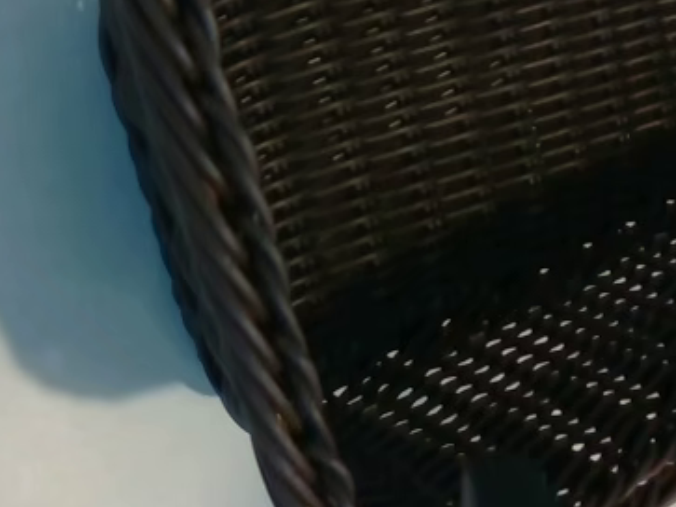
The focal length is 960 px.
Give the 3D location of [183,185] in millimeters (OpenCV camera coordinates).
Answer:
(-29, -13, 179)

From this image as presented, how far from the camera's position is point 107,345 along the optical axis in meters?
0.263

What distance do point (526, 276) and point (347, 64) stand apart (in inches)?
3.75

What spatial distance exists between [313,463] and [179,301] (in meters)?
0.081

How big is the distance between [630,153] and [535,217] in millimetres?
43

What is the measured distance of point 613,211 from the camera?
12.99 inches

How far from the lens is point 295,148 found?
26.8 cm

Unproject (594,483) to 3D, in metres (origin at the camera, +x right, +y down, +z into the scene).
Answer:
(0.062, 0.056, 0.245)

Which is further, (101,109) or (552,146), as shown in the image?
(552,146)

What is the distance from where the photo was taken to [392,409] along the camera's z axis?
0.277m

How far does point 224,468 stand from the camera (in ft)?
0.970

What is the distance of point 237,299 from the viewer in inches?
7.26

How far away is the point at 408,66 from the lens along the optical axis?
0.281 meters

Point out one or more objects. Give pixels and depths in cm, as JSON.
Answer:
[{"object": "basket", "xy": [226, 239], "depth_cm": 18.1}]

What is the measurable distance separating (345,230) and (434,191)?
3.3cm

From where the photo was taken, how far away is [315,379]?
196 millimetres

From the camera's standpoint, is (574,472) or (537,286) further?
(537,286)

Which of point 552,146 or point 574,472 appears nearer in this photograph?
point 574,472
